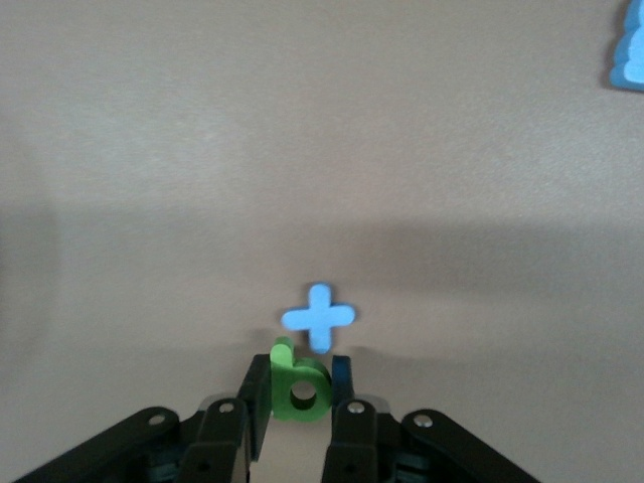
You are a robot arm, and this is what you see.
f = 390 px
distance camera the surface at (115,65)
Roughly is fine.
The surface at (115,65) sits about 16cm away.
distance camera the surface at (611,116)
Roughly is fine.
The surface at (611,116) sits about 16cm away.
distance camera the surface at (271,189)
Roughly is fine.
The surface at (271,189) sits about 17cm away.
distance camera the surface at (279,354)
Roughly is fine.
The surface at (279,354) sits about 16cm away.
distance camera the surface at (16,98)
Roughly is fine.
The surface at (16,98) sits about 16cm away.
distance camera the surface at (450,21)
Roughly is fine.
The surface at (450,21) sits about 15cm away.
